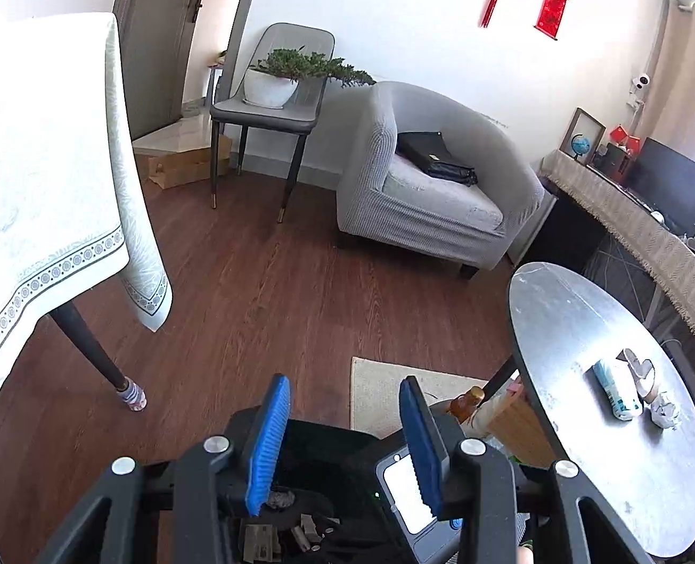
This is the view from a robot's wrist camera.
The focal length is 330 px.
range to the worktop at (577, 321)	34.8cm
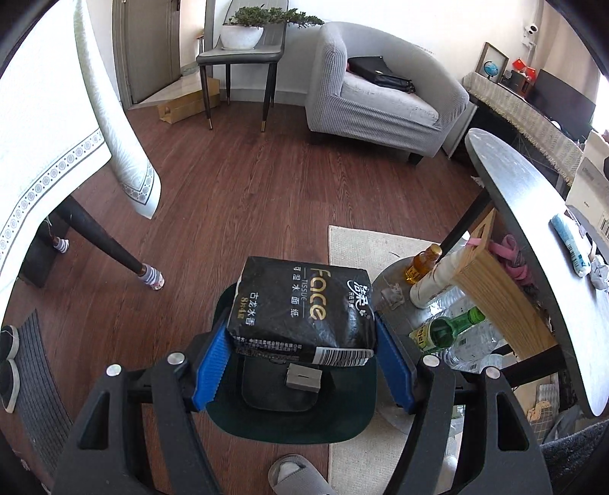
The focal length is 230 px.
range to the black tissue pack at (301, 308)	10.8cm
